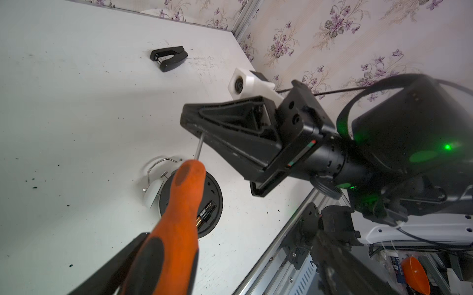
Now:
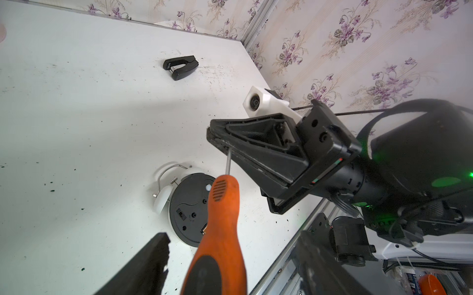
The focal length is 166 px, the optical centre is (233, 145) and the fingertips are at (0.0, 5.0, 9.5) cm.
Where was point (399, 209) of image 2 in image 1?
[382, 188]
